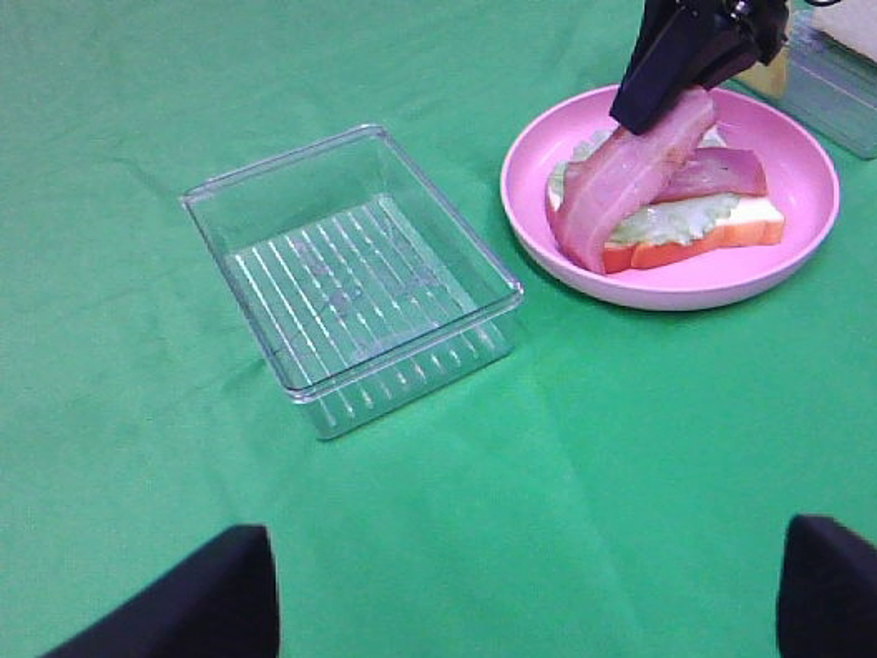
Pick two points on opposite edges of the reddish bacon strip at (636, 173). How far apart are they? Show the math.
Actual span: about 4.4 cm
Endpoints: (600, 147), (659, 190)
Span in pixels = sqrt((659 - 600)^2 + (190 - 147)^2) = 73 px
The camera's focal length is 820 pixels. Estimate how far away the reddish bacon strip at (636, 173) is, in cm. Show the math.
Distance = focal length * actual span / span in pixels = 820 * 4.4 / 73 = 49.4 cm
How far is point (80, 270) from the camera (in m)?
0.528
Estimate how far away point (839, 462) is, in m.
0.418
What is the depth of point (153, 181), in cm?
58.5
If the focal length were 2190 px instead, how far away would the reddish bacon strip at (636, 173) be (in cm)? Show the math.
Distance = focal length * actual span / span in pixels = 2190 * 4.4 / 73 = 132.0 cm
